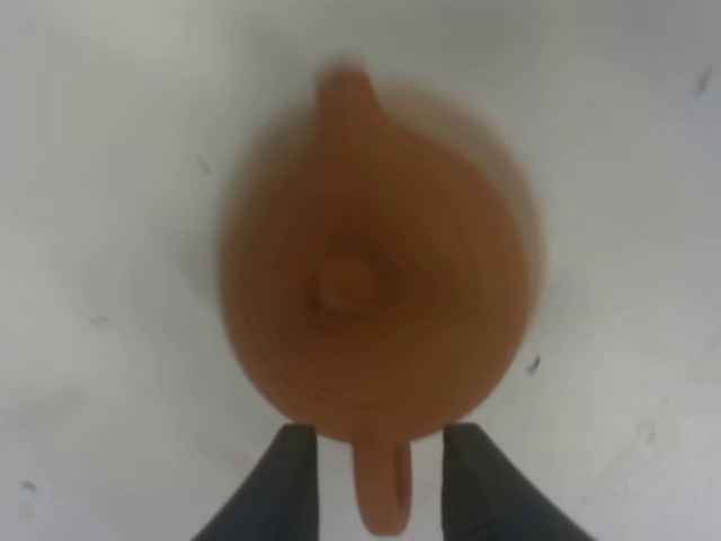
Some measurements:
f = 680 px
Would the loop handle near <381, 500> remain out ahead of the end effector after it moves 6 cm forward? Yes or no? Yes
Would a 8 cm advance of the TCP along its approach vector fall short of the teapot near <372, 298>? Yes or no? Yes
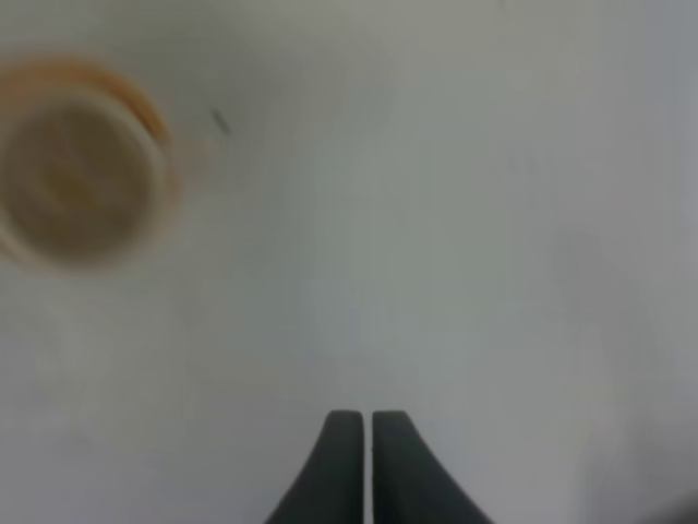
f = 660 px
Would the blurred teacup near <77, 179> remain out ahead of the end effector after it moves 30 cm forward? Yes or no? No
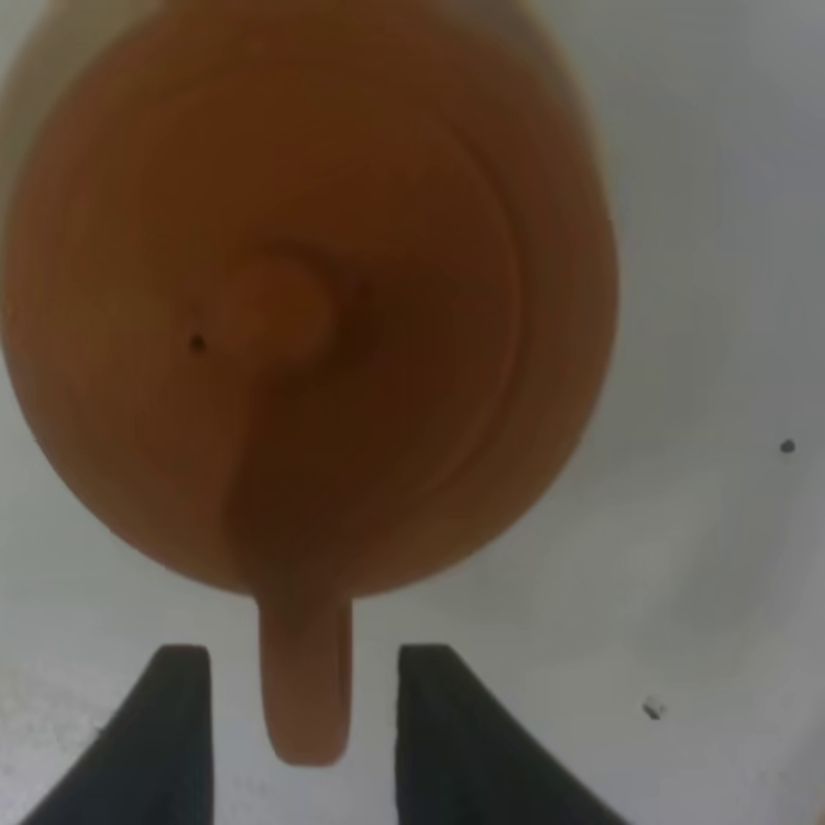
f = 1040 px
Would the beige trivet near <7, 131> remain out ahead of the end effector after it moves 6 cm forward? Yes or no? Yes
